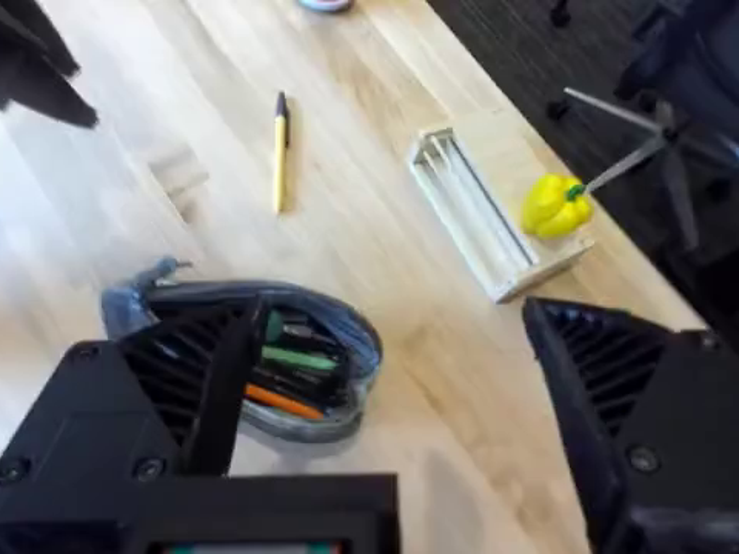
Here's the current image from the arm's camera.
(1) At what distance from the camera does the surface at (86, 73) appear? Answer in a sentence.
Solution: The range from the camera to the surface at (86, 73) is 59.8 cm.
(2) I'm trying to tell which is farther from the camera, the surface at (662, 65) or the surface at (579, 288). Answer in a sentence.
Solution: Ranking the surface at (662, 65) and the surface at (579, 288) by depth, the farther comes out as the surface at (662, 65).
(3) does the camera sit more than 40 cm from the surface at (199, 99)
(yes/no)
Solution: Yes.
(4) Depth estimate for the surface at (496, 180), please. Tell me briefly.
Solution: The surface at (496, 180) is at a depth of 57.2 cm.
(5) In this picture, how far from the camera is the surface at (385, 268)? Tell me briefly.
Solution: The scene depth at the surface at (385, 268) is 57.6 cm.
(6) Can you tell how far the surface at (26, 394) is from the camera? Answer in a sentence.
Solution: Measured from the camera, the surface at (26, 394) is 47.9 cm away.
